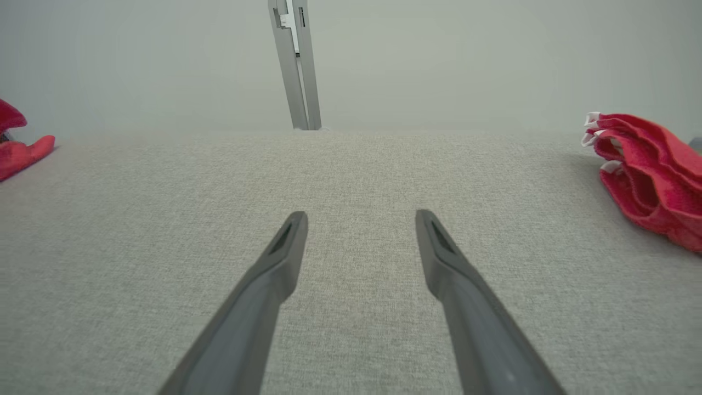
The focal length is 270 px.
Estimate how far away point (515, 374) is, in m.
0.053
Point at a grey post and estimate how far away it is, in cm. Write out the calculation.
Location: (296, 66)
Edge pixels: (280, 66), (313, 62)
Span in the image = √((313 − 280)² + (66 − 62)²) = 33 px
Physical span ≈ 7.8 cm
Distance from the camera = focal length × physical span / span in the image = 270 × 7.8 / 33 = 63.8 cm
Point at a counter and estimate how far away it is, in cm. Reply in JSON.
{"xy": [356, 165], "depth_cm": 29.2}
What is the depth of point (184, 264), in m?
0.194
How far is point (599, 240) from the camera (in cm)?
19.7
